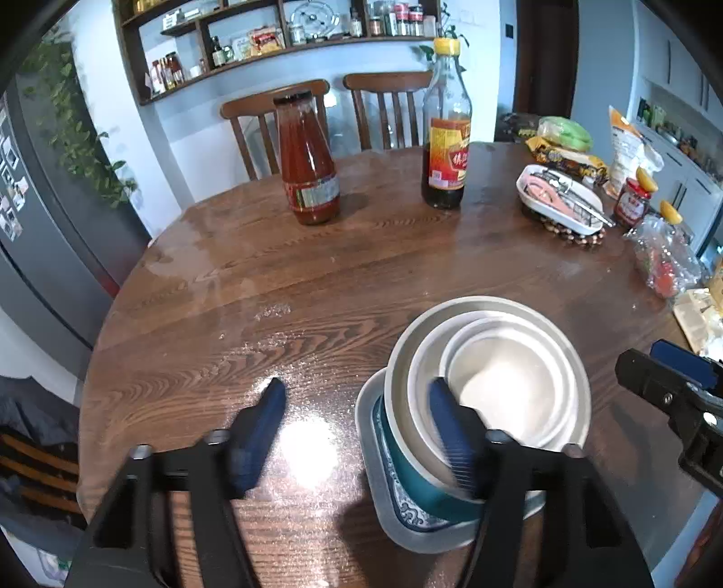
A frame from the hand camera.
How far is the point at <211, 378> away from the grey plate seen at <406, 529>, in centimeters? Round it. Answer in JSON.

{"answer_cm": 22}

How far is the point at <282, 158> away from the point at <228, 464>, in centimeters? Round it. Answer in JSON.

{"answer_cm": 34}

How far is the point at <503, 93> away from the point at <472, 229>, in centimeters? Round it. Answer in JSON.

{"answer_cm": 339}

How far is the point at <328, 474> away from the point at <143, 205>, in centimeters? Round it. Answer in JSON.

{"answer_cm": 140}

How far does the grey plate seen at <406, 529> lie from the point of view of this shot, in centimeters? Round it. Answer in JSON.

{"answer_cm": 15}

quick q: the point at <503, 93> under 90 cm from the cam? Answer in JSON.

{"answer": false}

